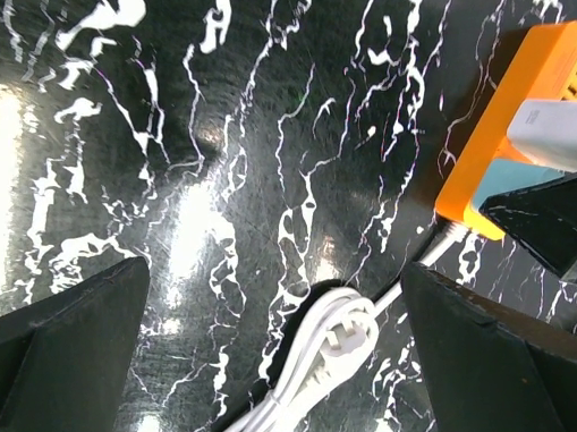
Q1. To shove the white charger located at column 568, row 136 toward the middle of the image, which side of it do you press on, left or right?
A1. right

Q2. A scan reads the image's pixels row by row starting from the top. Which does it reach first, the orange power strip located at column 556, row 64 or the white charger located at column 568, row 136?
A2. the orange power strip

Q3. Say someone nudges the orange power strip located at column 556, row 64 straight away from the middle of the picture. Would it slide right or left?
A3. right

Q4. Would at least one of these be false in the camera view: 'the white charger located at column 568, row 136 is right of the gripper', 'the gripper is left of the white charger located at column 568, row 136'?
A4. no

